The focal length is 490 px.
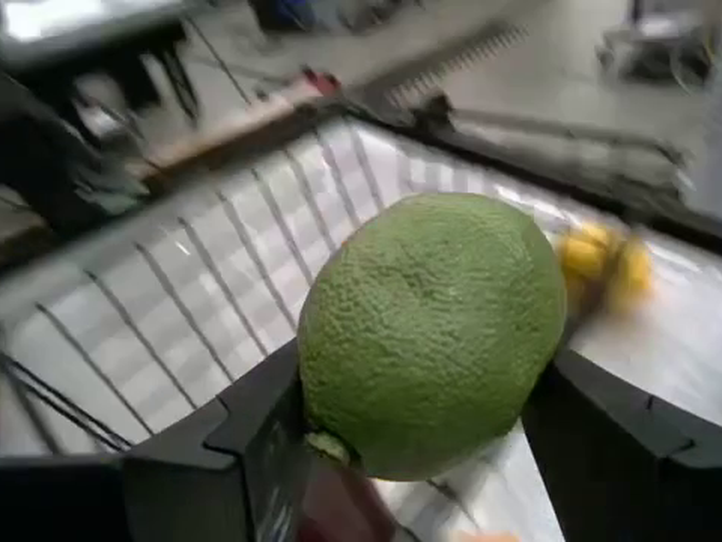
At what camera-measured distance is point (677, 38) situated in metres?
2.81

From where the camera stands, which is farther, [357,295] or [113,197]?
[113,197]

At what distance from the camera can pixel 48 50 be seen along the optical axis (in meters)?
0.76

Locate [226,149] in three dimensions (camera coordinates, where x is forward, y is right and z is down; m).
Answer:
(0.693, -0.188, -0.170)

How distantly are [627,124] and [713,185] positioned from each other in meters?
1.06

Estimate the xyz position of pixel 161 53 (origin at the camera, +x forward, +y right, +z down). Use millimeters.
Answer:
(882, -356, -389)

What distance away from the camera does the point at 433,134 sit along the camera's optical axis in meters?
0.58

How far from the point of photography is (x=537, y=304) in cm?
9.1

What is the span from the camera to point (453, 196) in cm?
10.1

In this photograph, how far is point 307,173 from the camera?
60.8 centimetres

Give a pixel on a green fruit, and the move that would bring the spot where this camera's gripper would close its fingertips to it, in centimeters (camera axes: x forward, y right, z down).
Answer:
(429, 327), offset (-2.4, -0.1, -0.9)

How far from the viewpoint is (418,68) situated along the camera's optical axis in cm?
351.3

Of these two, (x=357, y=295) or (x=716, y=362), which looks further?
(x=716, y=362)

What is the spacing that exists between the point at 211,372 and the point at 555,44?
381.6 cm

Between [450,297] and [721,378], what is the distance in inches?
11.07

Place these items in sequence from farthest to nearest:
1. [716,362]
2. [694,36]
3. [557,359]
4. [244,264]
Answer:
[694,36], [244,264], [716,362], [557,359]

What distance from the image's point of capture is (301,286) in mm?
433

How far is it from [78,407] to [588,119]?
2.75 metres
